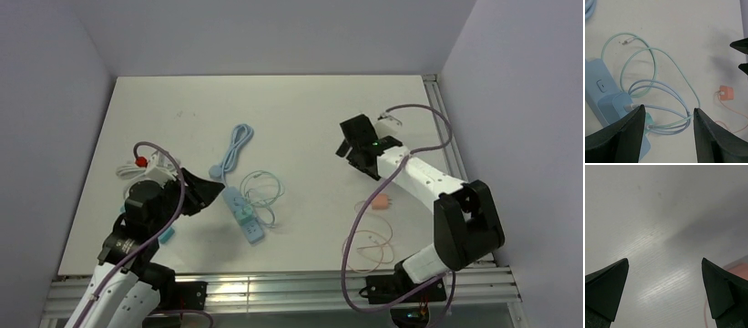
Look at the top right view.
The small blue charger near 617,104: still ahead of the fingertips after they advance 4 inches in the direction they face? No.
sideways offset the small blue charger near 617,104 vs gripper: Left 2.8 inches.
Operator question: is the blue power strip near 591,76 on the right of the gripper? No.
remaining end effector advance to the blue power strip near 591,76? 3.5 inches.
